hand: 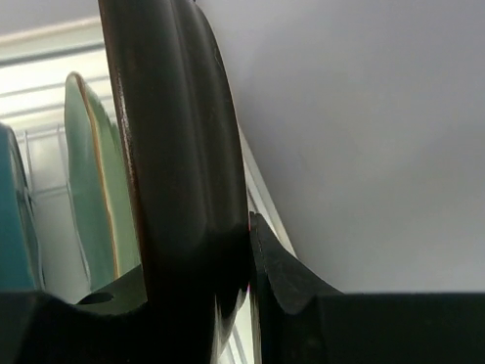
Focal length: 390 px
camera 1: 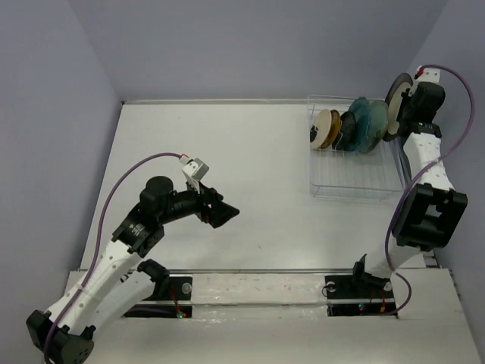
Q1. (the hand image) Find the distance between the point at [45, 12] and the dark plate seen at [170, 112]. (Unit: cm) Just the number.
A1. 41.4

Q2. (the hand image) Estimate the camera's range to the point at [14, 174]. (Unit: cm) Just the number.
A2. 21.8

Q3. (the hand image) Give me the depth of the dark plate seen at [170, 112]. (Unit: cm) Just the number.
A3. 8.2

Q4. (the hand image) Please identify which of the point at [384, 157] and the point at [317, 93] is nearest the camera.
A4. point at [384, 157]

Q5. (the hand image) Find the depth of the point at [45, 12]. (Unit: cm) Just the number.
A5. 40.6

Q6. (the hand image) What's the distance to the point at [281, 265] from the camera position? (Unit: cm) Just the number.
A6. 9.3

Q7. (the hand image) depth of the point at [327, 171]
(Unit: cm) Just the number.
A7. 31.0

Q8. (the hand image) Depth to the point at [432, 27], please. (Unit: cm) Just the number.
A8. 17.5

